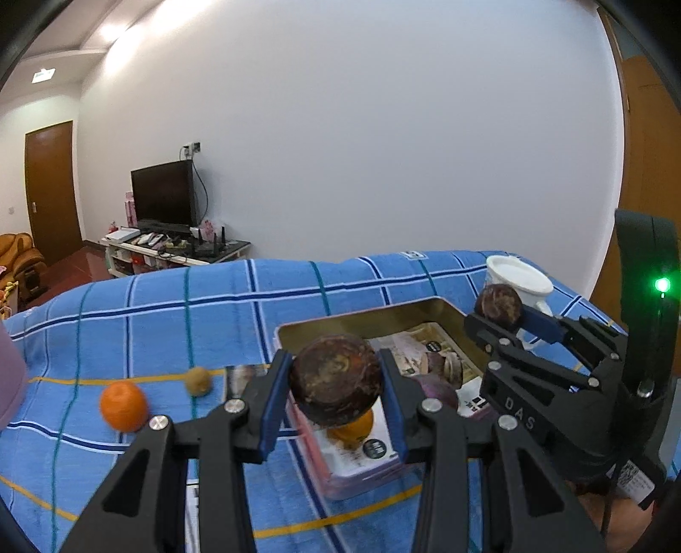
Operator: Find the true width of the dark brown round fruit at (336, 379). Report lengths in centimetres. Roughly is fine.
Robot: 4
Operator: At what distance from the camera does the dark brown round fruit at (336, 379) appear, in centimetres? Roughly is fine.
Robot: 10
